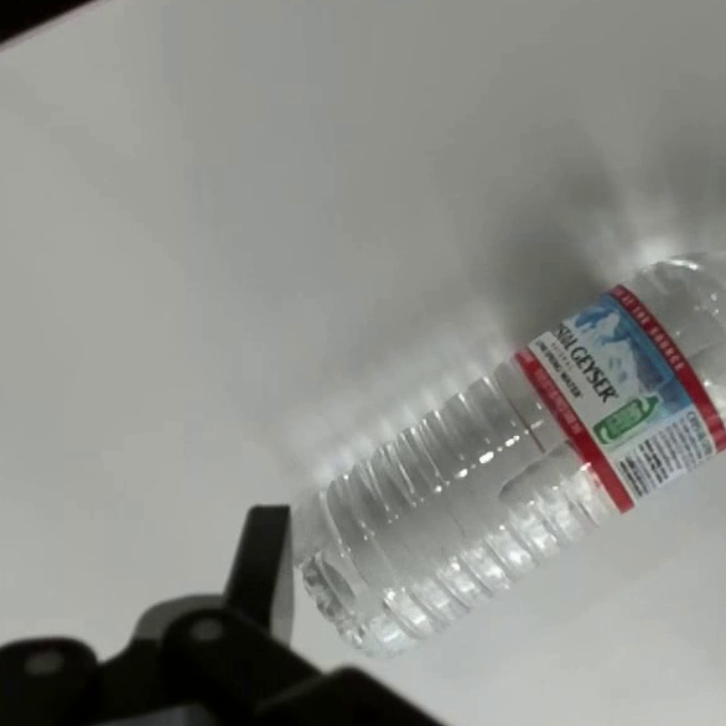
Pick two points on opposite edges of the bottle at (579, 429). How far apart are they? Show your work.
True span ≈ 6.1 cm
Edge pixels: (526, 347), (629, 508)
Span in the image = √((629 - 526)² + (508 - 347)²) = 191 px
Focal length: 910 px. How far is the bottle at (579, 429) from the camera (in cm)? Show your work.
Depth = focal length · true span / span in the image = 910 · 6.1 / 191 = 29.1 cm
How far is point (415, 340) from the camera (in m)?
0.33
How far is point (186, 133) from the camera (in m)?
0.31
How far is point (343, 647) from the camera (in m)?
0.37
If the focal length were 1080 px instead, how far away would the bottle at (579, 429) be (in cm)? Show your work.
Depth = focal length · true span / span in the image = 1080 · 6.1 / 191 = 34.5 cm
